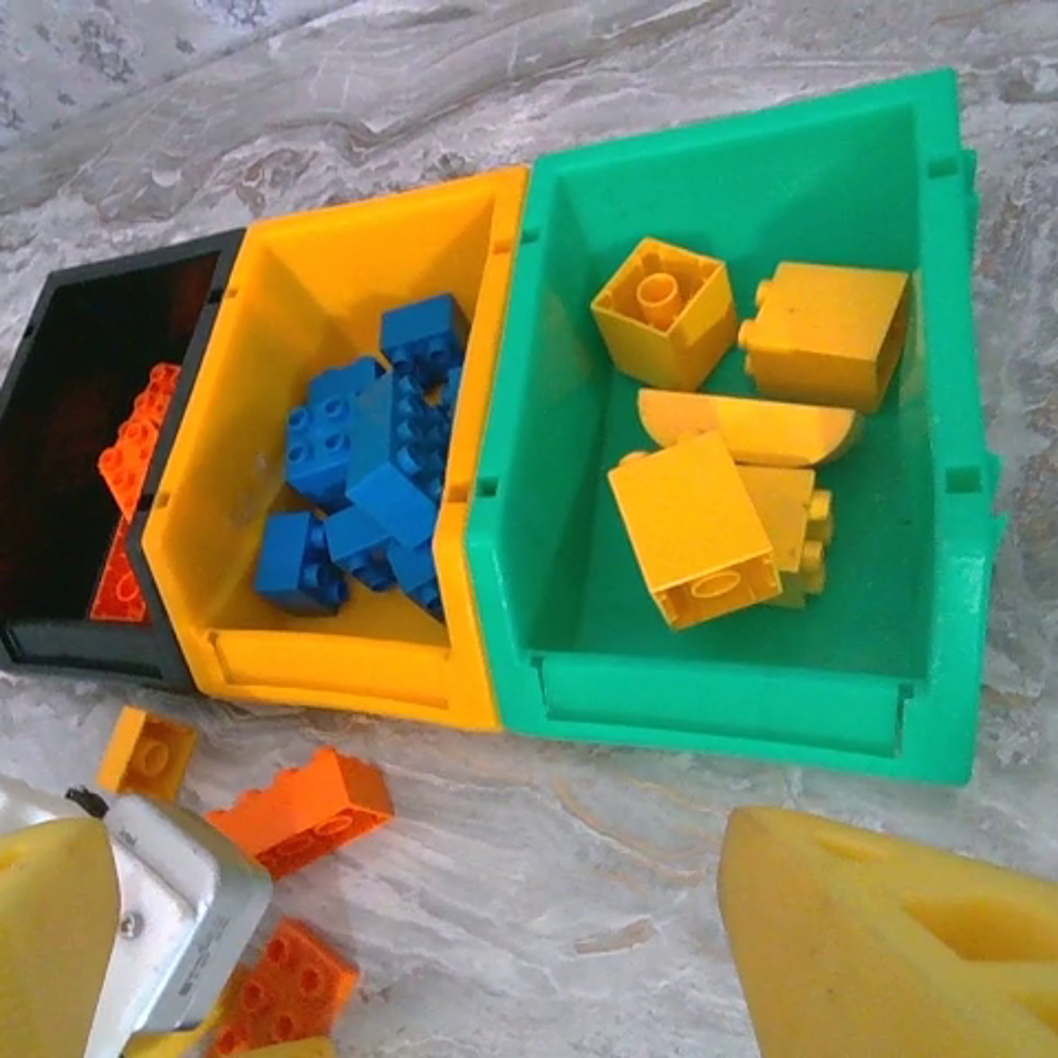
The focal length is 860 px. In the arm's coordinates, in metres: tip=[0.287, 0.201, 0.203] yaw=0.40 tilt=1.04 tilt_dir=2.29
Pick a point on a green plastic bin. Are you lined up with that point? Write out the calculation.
Green plastic bin: at (858, 682)
Where the gripper would land if lowered straight down: (737, 951)
Offset right in the image ≈ 0.048 m
Offset up in the image ≈ 0.055 m
Image right, in the arm's axes = (cos(yaw), sin(yaw)) = (cos(0.40), sin(0.40)) = (0.921, 0.389)
Image up, in the arm's axes = (-sin(yaw), cos(yaw)) = (-0.389, 0.921)
Move = offset right × image right + offset up × image up = 0.048 × (0.921, 0.389) + 0.055 × (-0.389, 0.921) = (0.023, 0.069) m
New position = tip + move = (0.287, 0.201) + (0.023, 0.069) = (0.310, 0.270) m
Length of the move = √(0.023² + 0.069²) = 0.073 m
Lined up (within 0.02 m)? 0.073 ≥ 0.02, so no
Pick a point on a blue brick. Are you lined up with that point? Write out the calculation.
Blue brick: at (296, 574)
Where the gripper would land if lowered straight down: (737, 951)
Offset right in the image ≈ -0.122 m
Offset up in the image ≈ 0.129 m
Image right, in the arm's axes = (cos(yaw), sin(yaw)) = (cos(0.40), sin(0.40)) = (0.921, 0.389)
Image up, in the arm's axes = (-sin(yaw), cos(yaw)) = (-0.389, 0.921)
Move = offset right × image right + offset up × image up = -0.122 × (0.921, 0.389) + 0.129 × (-0.389, 0.921) = (-0.163, 0.071) m
New position = tip + move = (0.287, 0.201) + (-0.163, 0.071) = (0.124, 0.272) m
Length of the move = √((-0.163)² + 0.071²) = 0.178 m
Lined up (within 0.02 m)? 0.178 ≥ 0.02, so no
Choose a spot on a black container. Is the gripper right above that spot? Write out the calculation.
Black container: at (31, 523)
Where the gripper would land if lowered straight down: (737, 951)
Offset right in the image ≈ -0.255 m
Offset up in the image ≈ 0.180 m
Image right, in the arm's axes = (cos(yaw), sin(yaw)) = (cos(0.40), sin(0.40)) = (0.921, 0.389)
Image up, in the arm's axes = (-sin(yaw), cos(yaw)) = (-0.389, 0.921)
Move = offset right × image right + offset up × image up = -0.255 × (0.921, 0.389) + 0.180 × (-0.389, 0.921) = (-0.305, 0.067) m
New position = tip + move = (0.287, 0.201) + (-0.305, 0.067) = (-0.018, 0.268) m
Length of the move = √((-0.305)² + 0.067²) = 0.312 m
Lined up (within 0.02 m)? 0.312 ≥ 0.02, so no
